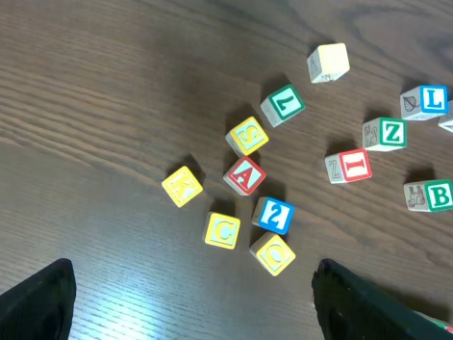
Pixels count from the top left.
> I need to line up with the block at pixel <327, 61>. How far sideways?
Right: 142 mm
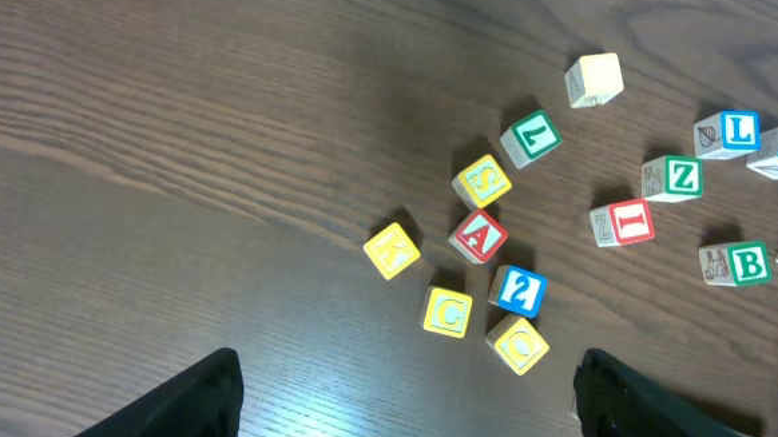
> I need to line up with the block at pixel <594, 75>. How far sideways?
Right: 143 mm
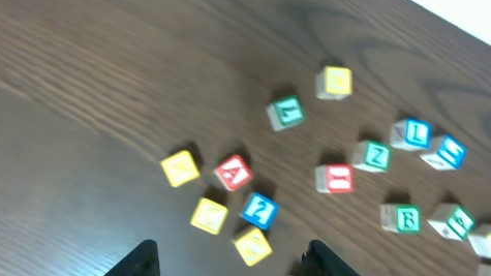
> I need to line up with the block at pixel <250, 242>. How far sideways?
Right: 24 mm
